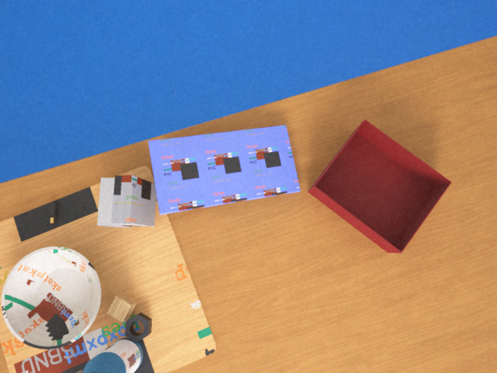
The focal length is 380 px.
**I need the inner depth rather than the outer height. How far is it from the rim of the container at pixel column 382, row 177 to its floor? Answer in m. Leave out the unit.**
0.061

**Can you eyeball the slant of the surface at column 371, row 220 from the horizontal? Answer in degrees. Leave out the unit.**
0

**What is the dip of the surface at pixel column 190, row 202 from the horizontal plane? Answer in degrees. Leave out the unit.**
13

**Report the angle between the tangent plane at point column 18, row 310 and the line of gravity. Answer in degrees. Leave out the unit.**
39

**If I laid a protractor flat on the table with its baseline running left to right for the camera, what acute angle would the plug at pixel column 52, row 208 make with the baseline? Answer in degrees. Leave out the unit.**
90

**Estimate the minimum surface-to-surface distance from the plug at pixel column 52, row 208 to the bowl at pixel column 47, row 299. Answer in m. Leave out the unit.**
0.056

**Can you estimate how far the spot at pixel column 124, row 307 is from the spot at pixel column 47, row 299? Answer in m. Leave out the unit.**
0.143

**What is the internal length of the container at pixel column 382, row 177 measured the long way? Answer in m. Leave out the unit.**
0.172

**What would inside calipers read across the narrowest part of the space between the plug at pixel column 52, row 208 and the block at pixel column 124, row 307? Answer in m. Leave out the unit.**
0.175

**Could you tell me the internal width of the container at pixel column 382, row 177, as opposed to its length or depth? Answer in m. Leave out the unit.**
0.142

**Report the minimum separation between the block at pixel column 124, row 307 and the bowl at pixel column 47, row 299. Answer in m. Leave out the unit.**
0.015

